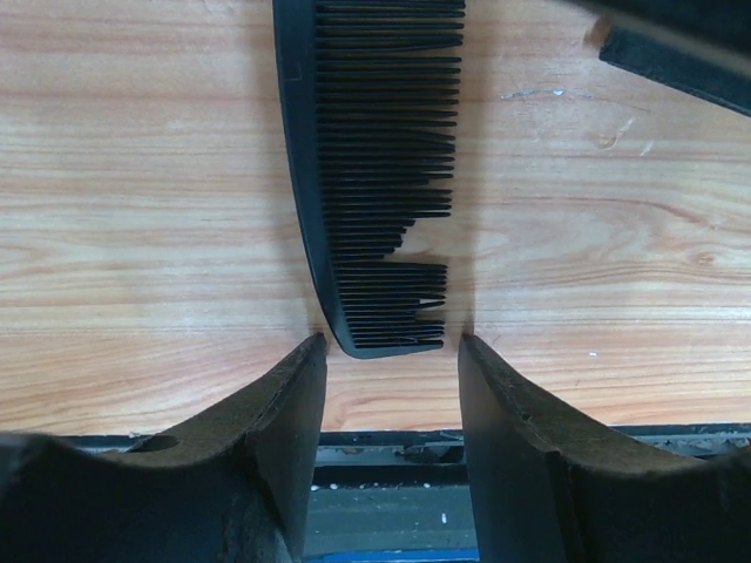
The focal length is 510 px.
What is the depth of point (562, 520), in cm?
5.7
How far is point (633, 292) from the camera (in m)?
0.139
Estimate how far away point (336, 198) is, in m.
0.118
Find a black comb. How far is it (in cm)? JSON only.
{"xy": [367, 69], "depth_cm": 10.0}
